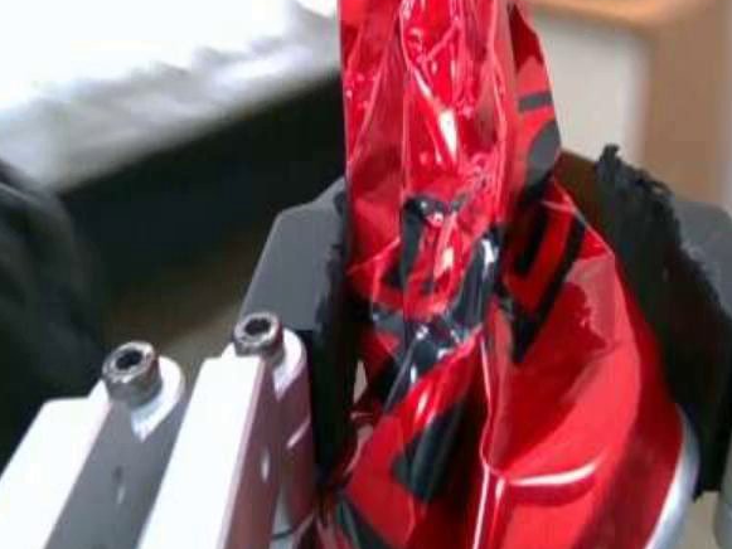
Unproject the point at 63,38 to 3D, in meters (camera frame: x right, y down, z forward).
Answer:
(-0.337, -0.200, 0.714)

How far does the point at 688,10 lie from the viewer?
764 millimetres

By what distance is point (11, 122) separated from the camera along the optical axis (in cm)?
69.7

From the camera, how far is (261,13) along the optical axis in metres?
0.841

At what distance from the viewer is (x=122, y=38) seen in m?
0.752

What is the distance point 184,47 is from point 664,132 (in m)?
0.647

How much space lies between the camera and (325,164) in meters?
1.061

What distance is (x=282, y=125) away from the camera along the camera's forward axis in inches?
38.42

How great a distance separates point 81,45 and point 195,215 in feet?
0.833

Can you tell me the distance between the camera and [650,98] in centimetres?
75.3

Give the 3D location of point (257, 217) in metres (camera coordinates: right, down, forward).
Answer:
(-0.169, -0.070, 1.001)

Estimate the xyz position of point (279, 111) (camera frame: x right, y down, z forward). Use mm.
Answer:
(-133, -192, 964)

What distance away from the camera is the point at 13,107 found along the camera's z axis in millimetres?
695

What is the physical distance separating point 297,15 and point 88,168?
30.9 cm

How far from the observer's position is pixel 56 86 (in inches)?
28.19
